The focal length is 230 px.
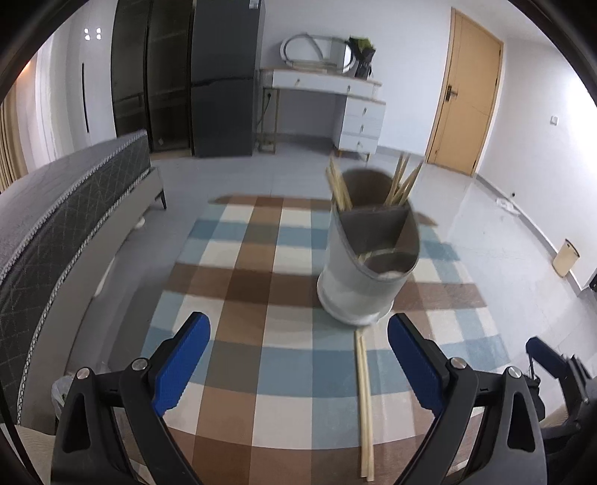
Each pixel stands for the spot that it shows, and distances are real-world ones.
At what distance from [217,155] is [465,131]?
2782 mm

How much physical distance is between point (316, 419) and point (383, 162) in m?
2.156

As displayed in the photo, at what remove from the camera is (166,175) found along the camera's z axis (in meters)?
1.388

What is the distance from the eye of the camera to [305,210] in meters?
0.504

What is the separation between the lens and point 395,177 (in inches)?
10.08

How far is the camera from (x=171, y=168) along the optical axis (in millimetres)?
1483

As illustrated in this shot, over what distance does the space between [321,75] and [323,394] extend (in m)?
1.804

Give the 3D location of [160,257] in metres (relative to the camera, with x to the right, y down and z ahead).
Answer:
(-0.559, 0.014, 0.821)

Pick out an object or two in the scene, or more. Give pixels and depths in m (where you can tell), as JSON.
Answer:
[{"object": "dark bed", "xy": [56, 209]}, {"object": "door", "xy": [466, 93]}, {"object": "fridge", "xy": [224, 82], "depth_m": 1.228}, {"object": "grey divided utensil holder", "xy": [368, 257], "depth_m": 0.237}, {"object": "white desk", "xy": [328, 90], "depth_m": 1.371}, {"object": "checked tablecloth", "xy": [239, 299], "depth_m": 0.319}]

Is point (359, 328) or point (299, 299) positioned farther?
point (299, 299)

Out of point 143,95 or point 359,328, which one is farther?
point 143,95

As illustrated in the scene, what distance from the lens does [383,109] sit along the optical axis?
1.484m

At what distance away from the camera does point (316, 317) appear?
308 millimetres

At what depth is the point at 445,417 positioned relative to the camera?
0.140 feet

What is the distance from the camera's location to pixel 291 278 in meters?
0.356

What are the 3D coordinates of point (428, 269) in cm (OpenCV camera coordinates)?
(25.4, 3.0, 39.7)

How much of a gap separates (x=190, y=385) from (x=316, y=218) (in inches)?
15.38

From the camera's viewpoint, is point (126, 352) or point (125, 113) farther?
point (125, 113)
